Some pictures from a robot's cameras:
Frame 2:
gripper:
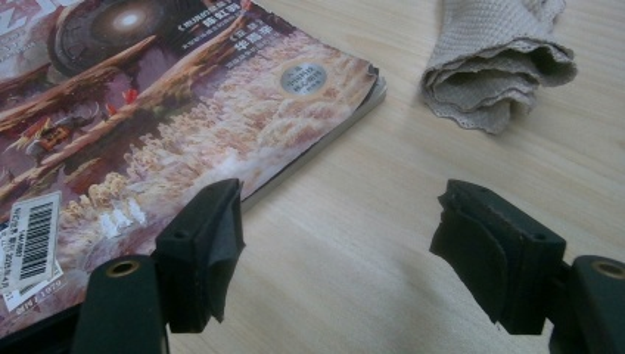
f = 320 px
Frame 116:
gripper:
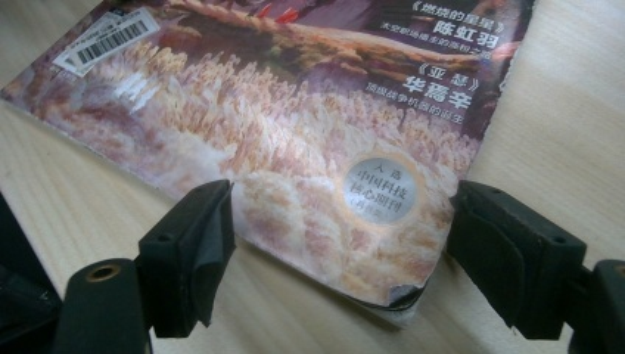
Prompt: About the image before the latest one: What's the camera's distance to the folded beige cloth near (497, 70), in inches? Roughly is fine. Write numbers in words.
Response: Five inches.

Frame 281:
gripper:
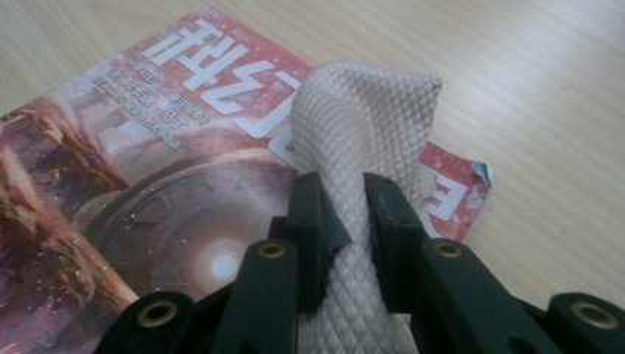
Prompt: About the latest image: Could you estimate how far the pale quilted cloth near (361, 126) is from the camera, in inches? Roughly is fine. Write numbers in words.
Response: Four inches.

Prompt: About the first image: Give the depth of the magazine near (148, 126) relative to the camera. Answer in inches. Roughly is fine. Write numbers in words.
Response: Six inches.

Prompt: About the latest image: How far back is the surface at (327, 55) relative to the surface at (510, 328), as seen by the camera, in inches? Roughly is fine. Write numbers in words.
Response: Five inches.

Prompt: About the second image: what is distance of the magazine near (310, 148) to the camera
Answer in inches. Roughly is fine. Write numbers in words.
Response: Four inches.

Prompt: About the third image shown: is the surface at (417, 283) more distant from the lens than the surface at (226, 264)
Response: No.

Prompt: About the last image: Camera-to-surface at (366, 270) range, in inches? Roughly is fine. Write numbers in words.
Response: Three inches.

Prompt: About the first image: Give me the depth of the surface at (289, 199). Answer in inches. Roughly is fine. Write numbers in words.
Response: Five inches.

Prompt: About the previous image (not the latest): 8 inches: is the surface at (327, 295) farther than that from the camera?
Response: No.

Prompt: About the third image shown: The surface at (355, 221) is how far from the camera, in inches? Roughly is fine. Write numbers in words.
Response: Three inches.

